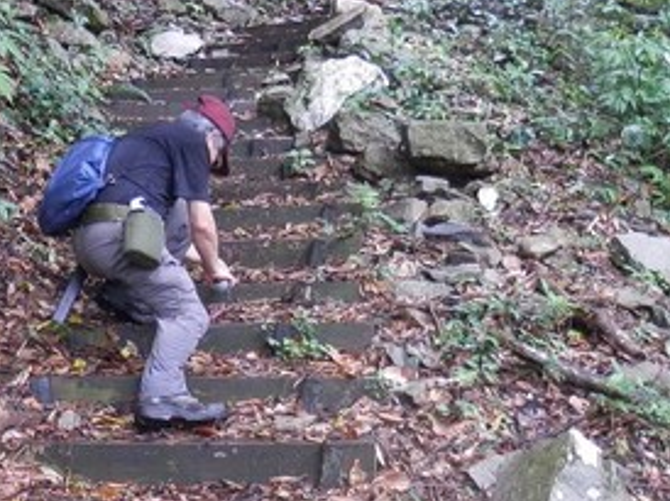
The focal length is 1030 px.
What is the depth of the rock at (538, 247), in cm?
611.7
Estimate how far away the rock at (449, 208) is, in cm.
642.2
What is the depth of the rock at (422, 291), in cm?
559.8
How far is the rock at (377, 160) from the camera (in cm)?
714.1
